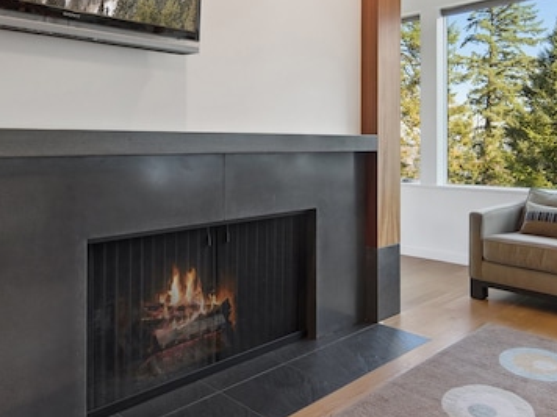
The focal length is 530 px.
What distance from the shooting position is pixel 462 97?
203 inches

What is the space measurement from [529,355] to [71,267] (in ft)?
7.44

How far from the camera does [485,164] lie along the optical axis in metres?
4.98

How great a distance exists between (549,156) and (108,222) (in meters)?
3.91

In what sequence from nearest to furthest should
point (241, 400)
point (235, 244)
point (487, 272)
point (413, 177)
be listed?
point (241, 400) < point (235, 244) < point (487, 272) < point (413, 177)

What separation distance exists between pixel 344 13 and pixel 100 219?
6.29 feet

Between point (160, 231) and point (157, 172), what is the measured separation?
26 centimetres

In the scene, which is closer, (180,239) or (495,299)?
(180,239)

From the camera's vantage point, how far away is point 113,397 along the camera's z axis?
7.53ft

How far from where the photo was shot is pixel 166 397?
2384 mm

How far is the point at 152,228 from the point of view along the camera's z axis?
7.54 ft

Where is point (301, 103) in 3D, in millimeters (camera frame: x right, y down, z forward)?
(135, -571, 2930)

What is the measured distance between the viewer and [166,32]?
2.27 meters

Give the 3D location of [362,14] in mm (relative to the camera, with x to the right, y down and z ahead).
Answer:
(525, -1191, 3272)

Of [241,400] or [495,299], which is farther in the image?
[495,299]

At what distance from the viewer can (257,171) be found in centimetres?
269

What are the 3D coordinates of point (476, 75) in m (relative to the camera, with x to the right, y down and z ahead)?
(1.95, -1.31, 5.05)

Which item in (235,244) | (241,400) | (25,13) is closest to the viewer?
(25,13)

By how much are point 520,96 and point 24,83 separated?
4.20 m

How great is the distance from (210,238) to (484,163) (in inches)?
134

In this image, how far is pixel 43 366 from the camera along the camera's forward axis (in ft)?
6.62

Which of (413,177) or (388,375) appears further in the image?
(413,177)

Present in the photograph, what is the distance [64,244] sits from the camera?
6.77 ft
